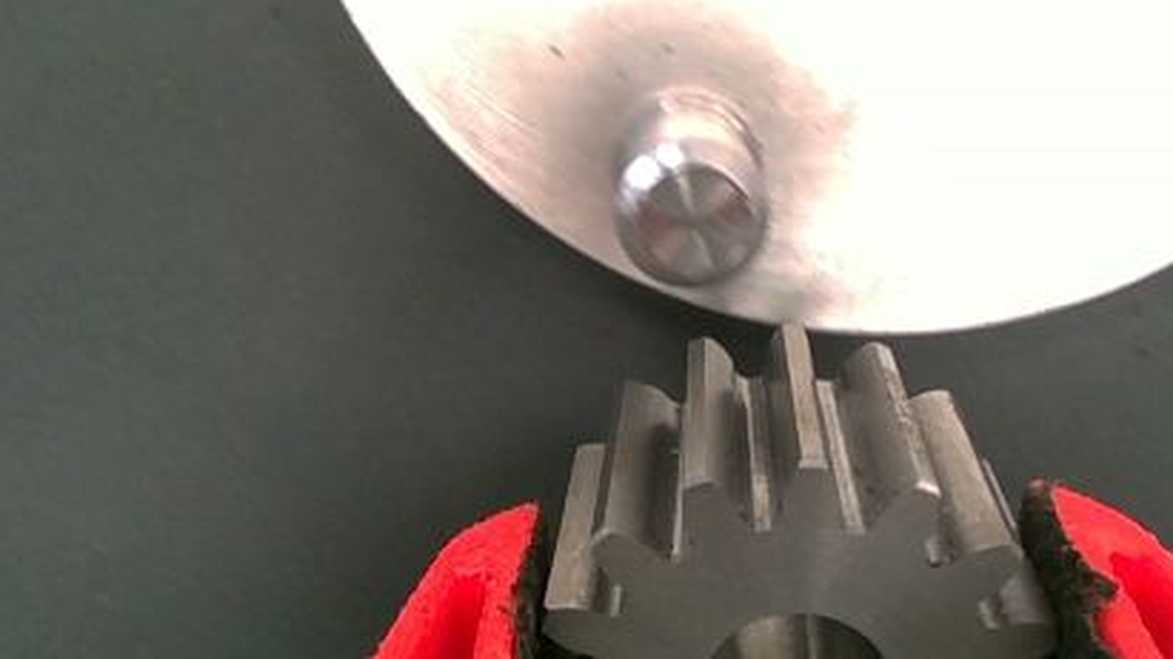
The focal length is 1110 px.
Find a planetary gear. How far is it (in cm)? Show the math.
Location: (797, 591)
Edges: (546, 604), (1045, 604)
Size in the image = 1045 - 546 = 499 px
Physical size ~ 3.9 cm
Depth = focal length * physical size / size in the image = 1110 * 3.9 / 499 = 8.7 cm
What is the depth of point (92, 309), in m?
0.137
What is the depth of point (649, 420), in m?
0.100
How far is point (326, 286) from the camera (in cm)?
13.7
